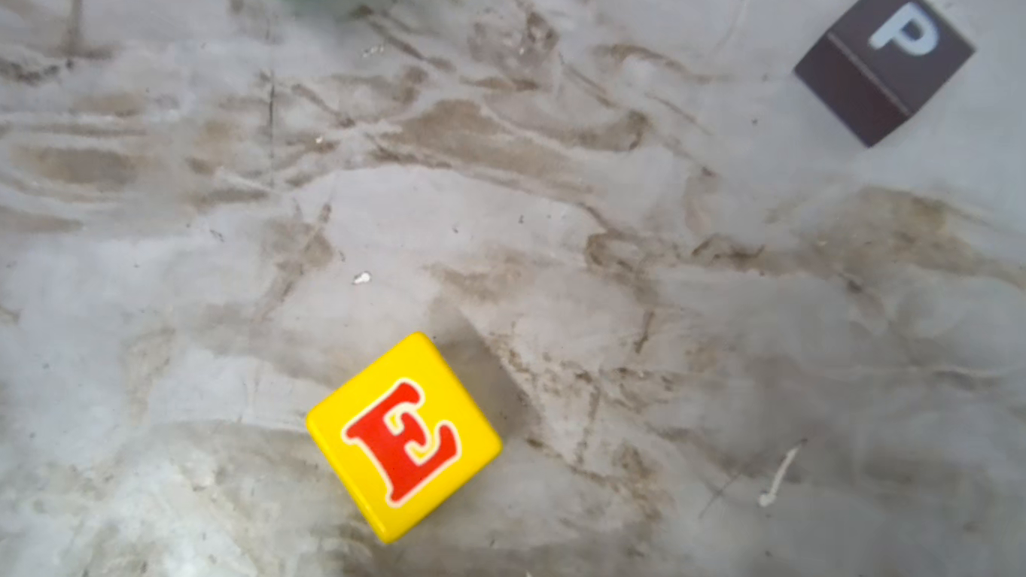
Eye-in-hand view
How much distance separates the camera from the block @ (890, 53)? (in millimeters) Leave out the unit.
129
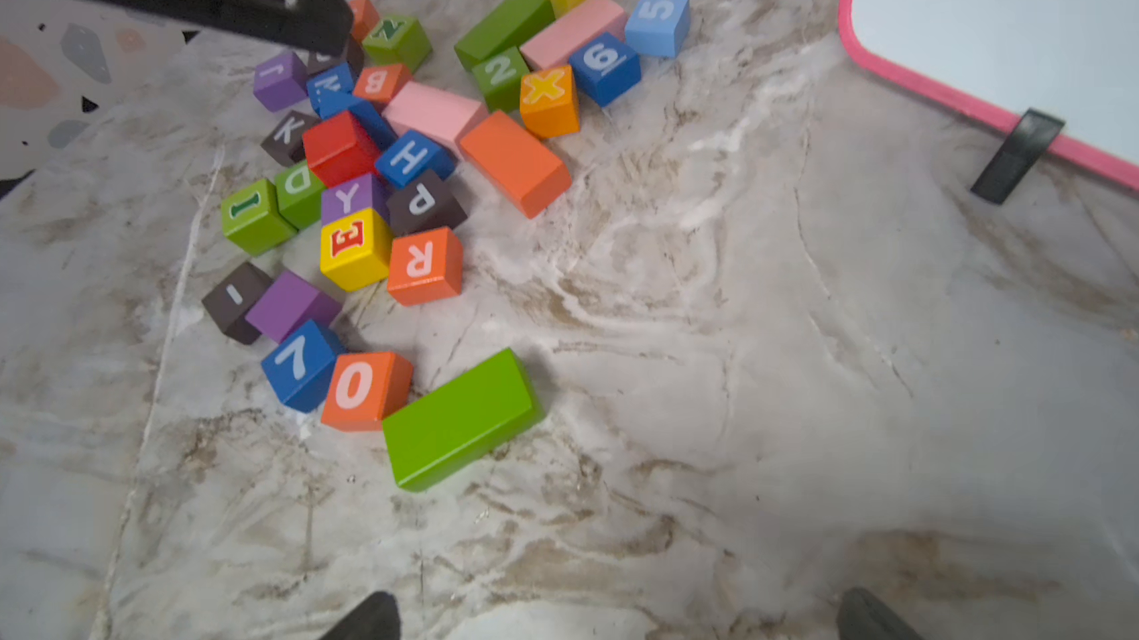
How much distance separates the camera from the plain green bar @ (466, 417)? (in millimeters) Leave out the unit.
179
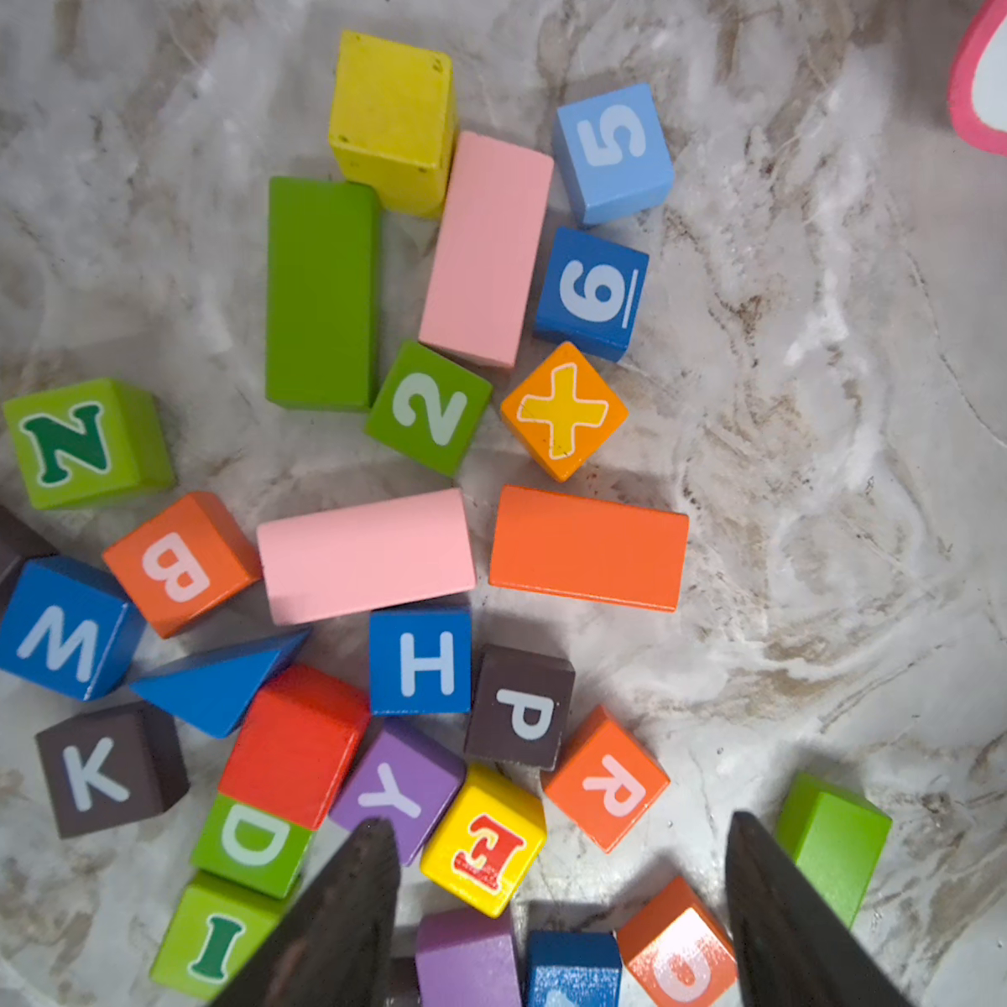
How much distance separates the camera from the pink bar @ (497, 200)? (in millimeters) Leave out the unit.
168
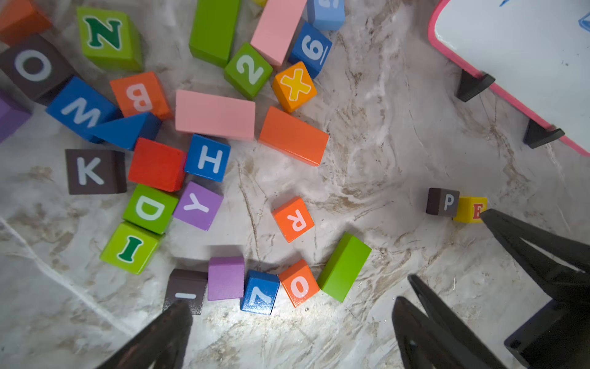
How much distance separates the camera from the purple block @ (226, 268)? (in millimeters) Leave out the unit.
176
